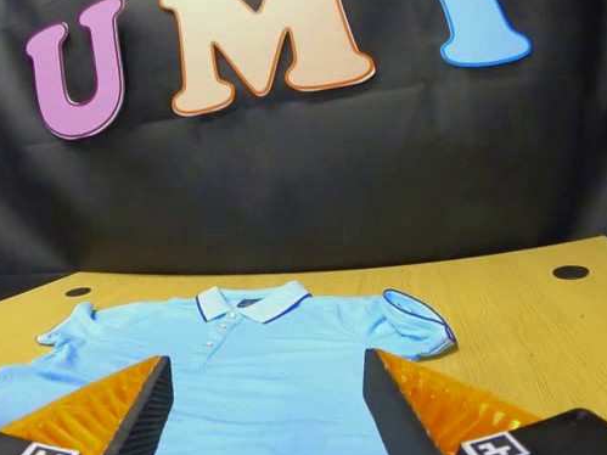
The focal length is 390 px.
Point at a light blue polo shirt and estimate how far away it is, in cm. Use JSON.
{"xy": [290, 416], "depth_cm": 27.5}
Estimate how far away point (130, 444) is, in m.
0.082
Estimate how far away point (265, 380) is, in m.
0.340
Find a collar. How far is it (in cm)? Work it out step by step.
Position in the image: (213, 303)
Edges: (197, 308), (302, 299)
Apparent span = √((302 − 197)² + (308 − 299)²) = 105 px
Real span ≈ 15.6 cm
Distance from the camera = focal length × real span / apparent span = 390 × 15.6 / 105 = 57.9 cm
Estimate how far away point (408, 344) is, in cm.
35.4
